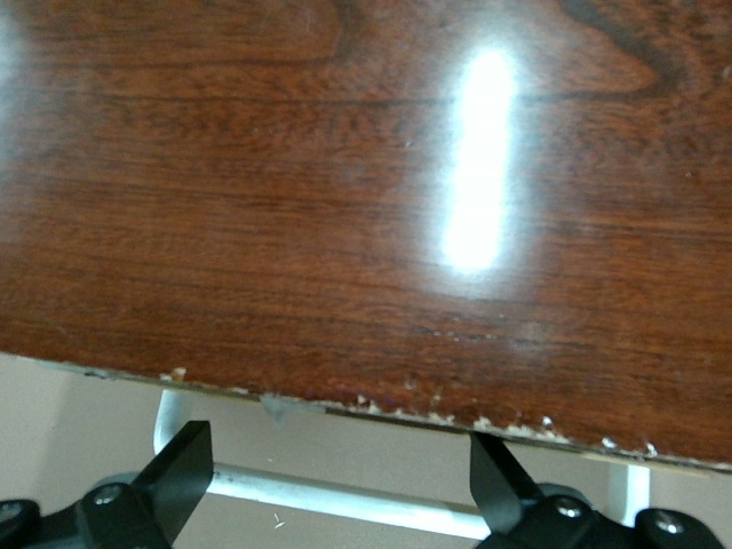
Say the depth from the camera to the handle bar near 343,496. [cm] 17.4 centimeters
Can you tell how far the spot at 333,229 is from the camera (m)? 0.111 meters
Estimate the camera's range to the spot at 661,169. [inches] 4.5 inches
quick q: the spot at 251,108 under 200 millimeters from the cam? yes
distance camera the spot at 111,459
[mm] 297 millimeters
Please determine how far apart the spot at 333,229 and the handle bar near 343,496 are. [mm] 117 millimeters
